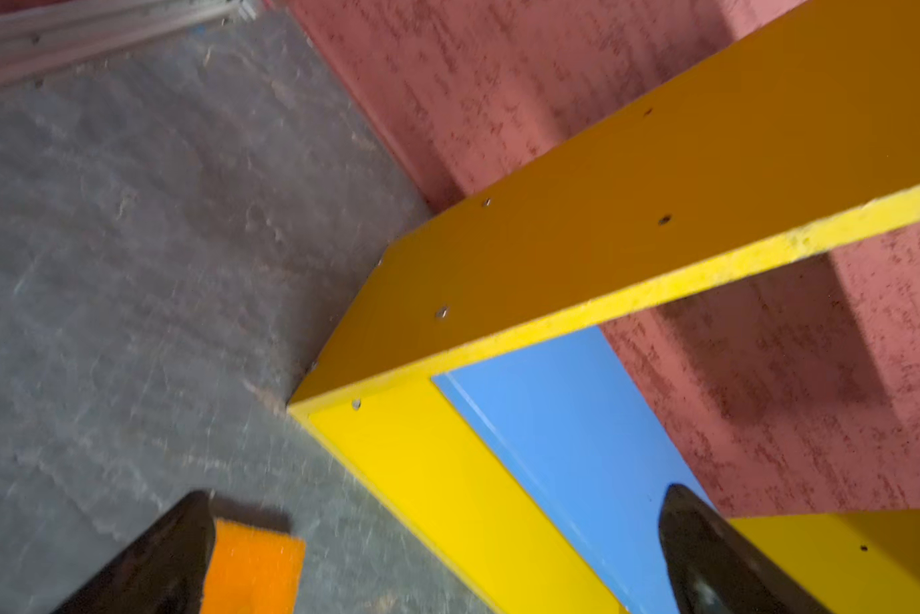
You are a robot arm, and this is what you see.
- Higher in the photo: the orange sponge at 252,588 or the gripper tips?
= the gripper tips
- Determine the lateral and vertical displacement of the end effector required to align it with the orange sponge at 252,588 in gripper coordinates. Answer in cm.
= 10.4 left, 18.2 down
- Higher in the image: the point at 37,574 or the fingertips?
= the fingertips
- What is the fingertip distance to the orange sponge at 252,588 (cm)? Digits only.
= 22.6
